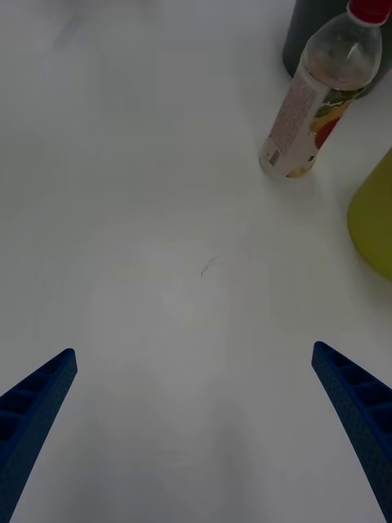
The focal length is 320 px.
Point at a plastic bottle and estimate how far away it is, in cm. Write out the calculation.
Pixel: (318, 99)
Edge pixels: (296, 70), (353, 99)
Apparent size = √((353 - 296)² + (99 - 70)²) = 64 px
Real size ≈ 6.1 cm
Distance from the camera = focal length × real size / apparent size = 320 × 6.1 / 64 = 30.5 cm
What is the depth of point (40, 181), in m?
0.359
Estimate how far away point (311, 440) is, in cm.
30.8
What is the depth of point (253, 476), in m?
0.289
